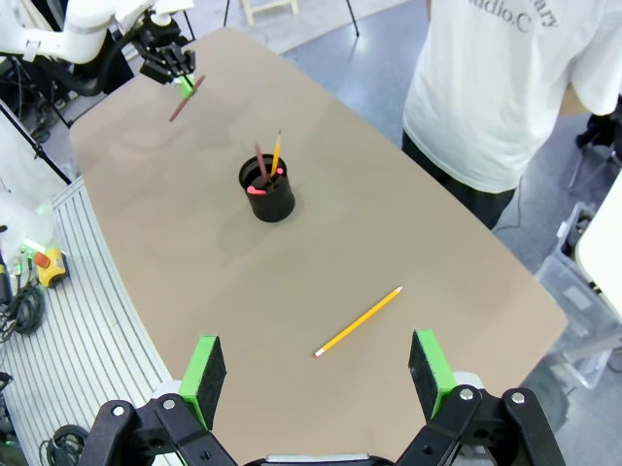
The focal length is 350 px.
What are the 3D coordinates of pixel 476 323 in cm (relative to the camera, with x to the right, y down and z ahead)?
(27.1, 13.4, 52.7)

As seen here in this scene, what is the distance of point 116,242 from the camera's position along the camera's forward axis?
2.170 feet

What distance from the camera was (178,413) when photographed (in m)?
0.093

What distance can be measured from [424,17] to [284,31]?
114.5cm

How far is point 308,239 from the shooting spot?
62.0 cm

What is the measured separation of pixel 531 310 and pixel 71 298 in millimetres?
1043

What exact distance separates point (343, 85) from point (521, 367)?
1985 mm

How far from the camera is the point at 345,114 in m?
0.734

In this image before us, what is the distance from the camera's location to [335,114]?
2.418ft

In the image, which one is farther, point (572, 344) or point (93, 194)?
point (572, 344)

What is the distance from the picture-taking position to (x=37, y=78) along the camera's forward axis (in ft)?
6.622

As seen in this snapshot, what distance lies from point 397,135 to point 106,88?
5.746 ft

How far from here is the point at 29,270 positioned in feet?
2.515

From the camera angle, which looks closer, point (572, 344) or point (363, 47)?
point (572, 344)

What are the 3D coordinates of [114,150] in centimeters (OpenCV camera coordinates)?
(-49.9, -23.1, 77.3)

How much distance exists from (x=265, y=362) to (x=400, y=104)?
1.859m

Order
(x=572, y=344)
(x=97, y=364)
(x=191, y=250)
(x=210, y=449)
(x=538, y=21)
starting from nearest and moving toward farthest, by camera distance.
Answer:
1. (x=210, y=449)
2. (x=538, y=21)
3. (x=191, y=250)
4. (x=97, y=364)
5. (x=572, y=344)

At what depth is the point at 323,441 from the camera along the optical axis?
0.477m

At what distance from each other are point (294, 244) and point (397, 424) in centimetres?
34.8

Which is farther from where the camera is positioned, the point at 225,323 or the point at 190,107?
the point at 190,107

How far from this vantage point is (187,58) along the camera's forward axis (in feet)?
1.899

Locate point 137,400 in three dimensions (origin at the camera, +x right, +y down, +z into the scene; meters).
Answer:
(-0.383, 0.348, 0.655)

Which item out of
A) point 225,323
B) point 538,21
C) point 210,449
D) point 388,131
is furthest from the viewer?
point 388,131
